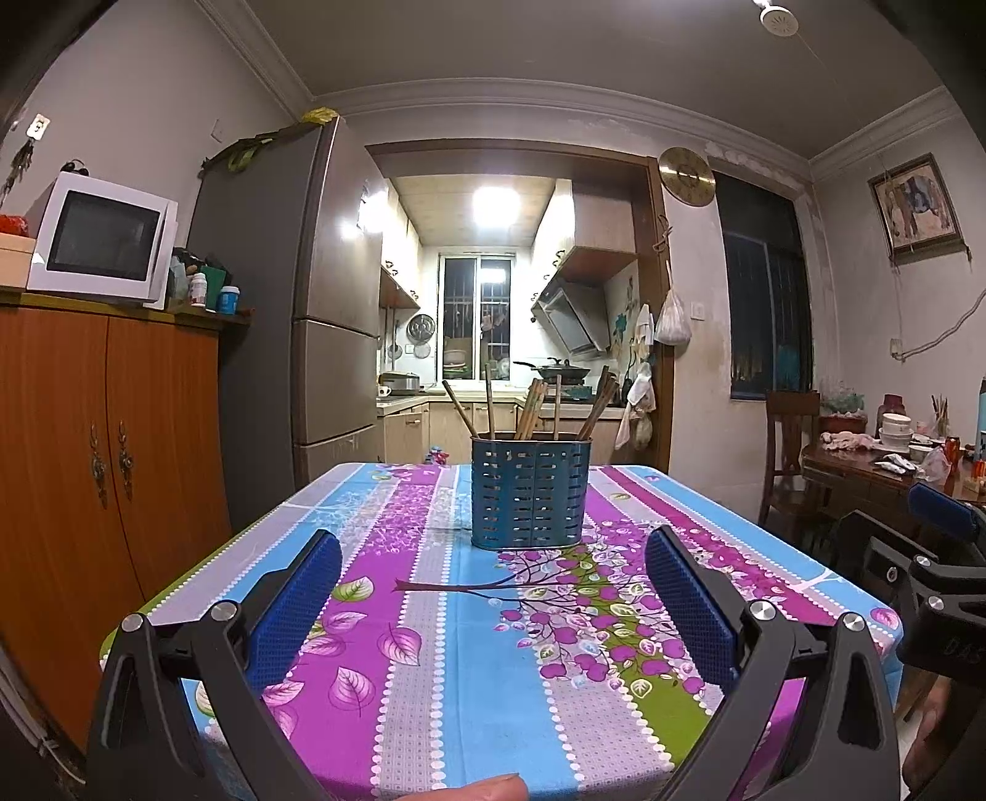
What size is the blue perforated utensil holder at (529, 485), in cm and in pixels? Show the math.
Actual span ≈ 14.1 cm
Edge pixels: (472, 491), (586, 492)
Span in pixels = √((586 − 472)² + (492 − 491)²) = 114 px
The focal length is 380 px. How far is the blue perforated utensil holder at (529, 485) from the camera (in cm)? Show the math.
Depth = focal length × actual span ÷ span in pixels = 380 × 14.1 ÷ 114 = 47.0 cm
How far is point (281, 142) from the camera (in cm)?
87.3
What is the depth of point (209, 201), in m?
0.914
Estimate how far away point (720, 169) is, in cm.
158.4
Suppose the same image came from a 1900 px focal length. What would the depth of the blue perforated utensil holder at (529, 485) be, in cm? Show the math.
Depth = focal length × actual span ÷ span in pixels = 1900 × 14.1 ÷ 114 = 235.0 cm
